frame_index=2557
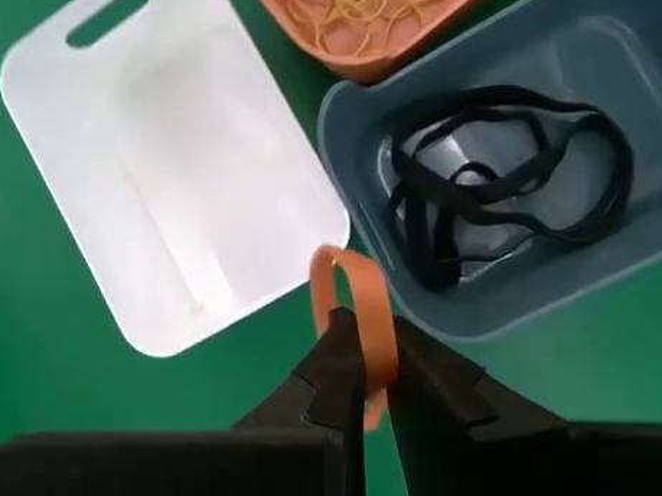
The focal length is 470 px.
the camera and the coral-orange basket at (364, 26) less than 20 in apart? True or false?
true

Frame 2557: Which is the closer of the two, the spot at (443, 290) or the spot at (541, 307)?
The spot at (541, 307).

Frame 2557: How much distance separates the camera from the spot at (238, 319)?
About 12.4 in.

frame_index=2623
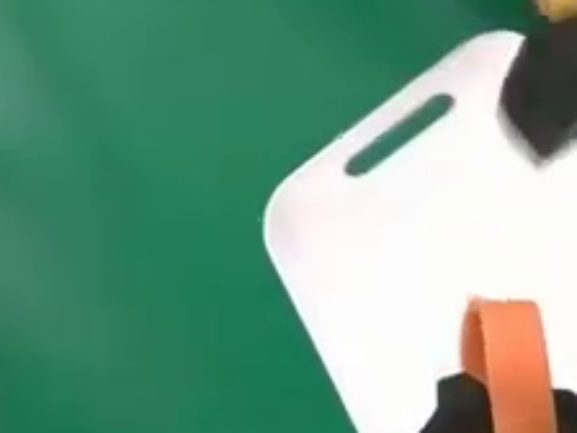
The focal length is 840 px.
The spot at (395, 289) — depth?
It's about 15.9 in away.

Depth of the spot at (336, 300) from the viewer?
15.2 in or so.

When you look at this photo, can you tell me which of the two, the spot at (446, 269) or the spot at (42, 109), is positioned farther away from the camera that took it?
The spot at (42, 109), by depth.

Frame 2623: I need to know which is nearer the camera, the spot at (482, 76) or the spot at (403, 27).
That's the spot at (482, 76).

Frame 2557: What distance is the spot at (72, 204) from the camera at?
It's about 10.7 in away.

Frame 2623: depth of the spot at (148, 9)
Somewhere near 22.0 in.

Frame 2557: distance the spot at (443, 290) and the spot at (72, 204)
I'd say 9.0 in.

